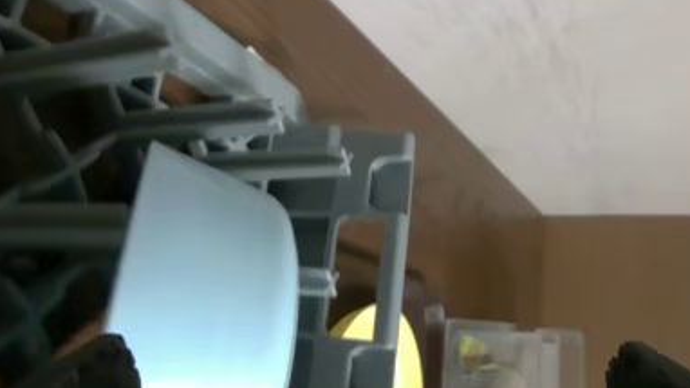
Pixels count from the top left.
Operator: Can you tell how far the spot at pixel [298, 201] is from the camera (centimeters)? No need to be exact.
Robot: Approximately 30 centimeters.
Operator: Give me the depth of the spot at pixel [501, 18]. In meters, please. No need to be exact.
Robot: I'd estimate 0.44 meters.
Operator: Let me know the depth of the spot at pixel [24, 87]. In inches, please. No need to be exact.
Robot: That's 8 inches.
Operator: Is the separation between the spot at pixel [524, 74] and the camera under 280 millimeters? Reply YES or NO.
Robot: NO
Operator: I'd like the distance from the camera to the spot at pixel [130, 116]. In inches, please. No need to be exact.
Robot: About 10 inches from the camera.
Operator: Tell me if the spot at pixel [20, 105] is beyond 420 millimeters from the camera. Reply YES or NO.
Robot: NO
